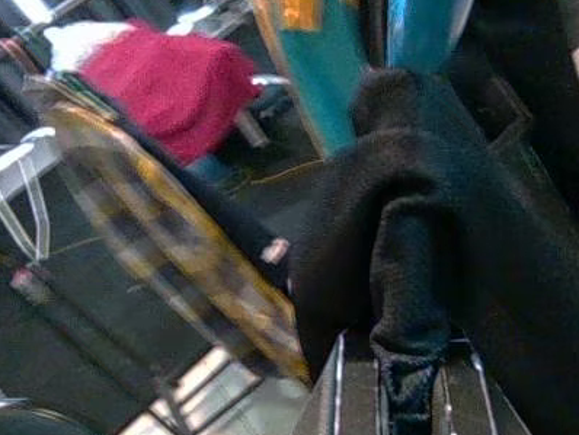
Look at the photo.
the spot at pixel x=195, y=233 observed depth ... 85.8 centimeters
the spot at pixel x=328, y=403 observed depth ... 7.8 centimeters
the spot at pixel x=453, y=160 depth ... 9.1 centimeters
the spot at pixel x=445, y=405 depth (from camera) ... 7.5 centimeters
